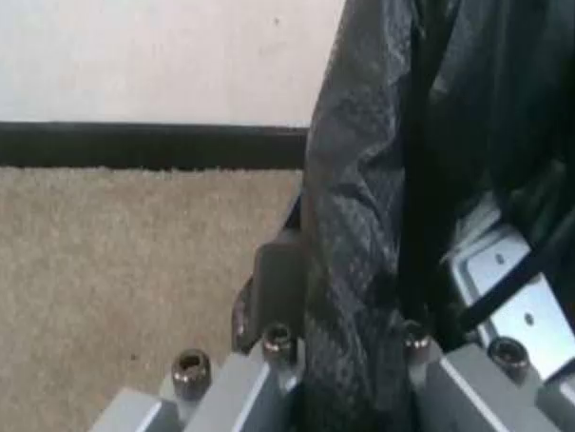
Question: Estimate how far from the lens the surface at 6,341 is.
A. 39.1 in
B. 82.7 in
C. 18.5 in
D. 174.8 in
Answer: C. 18.5 in

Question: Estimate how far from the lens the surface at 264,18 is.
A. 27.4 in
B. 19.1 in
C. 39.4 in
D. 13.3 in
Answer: B. 19.1 in

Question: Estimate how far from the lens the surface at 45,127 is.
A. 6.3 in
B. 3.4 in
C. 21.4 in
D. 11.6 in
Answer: C. 21.4 in

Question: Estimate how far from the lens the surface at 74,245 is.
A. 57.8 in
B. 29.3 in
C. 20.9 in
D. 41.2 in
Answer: C. 20.9 in

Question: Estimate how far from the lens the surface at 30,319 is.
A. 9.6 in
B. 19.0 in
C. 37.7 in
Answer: B. 19.0 in

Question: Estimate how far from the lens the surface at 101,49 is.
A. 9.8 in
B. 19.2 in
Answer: B. 19.2 in

